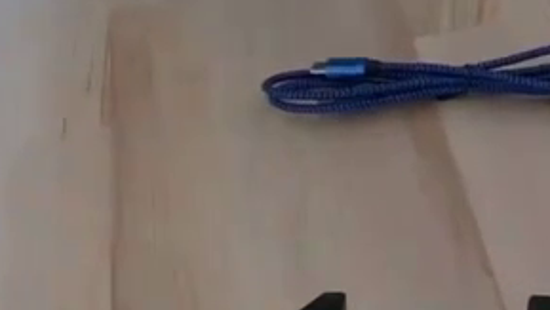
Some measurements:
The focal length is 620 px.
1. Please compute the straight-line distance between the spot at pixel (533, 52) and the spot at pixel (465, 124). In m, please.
roughly 0.044 meters
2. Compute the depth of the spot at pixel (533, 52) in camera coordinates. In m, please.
roughly 0.256 meters
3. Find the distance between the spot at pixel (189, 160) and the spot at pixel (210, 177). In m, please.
roughly 0.014 meters
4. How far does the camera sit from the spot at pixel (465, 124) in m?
roughly 0.257 meters
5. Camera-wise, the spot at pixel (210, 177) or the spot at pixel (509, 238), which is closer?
the spot at pixel (509, 238)
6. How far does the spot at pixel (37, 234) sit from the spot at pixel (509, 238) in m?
roughly 0.189 meters
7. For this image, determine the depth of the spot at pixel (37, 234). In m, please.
roughly 0.268 meters
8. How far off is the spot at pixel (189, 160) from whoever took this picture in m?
roughly 0.275 meters
